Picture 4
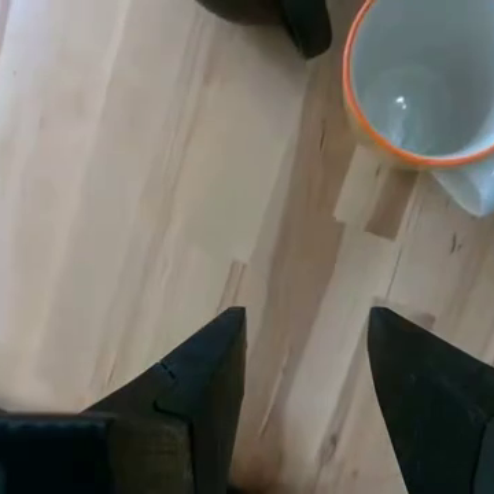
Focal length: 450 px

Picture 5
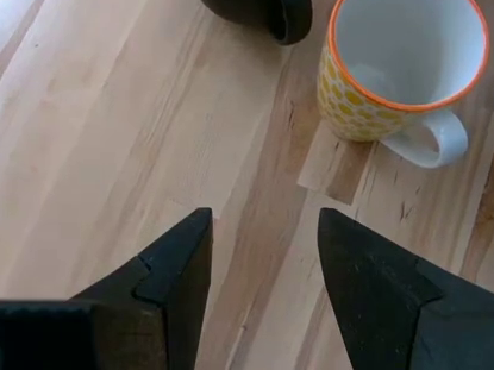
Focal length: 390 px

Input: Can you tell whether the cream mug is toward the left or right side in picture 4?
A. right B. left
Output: A
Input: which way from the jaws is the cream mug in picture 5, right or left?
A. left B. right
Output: B
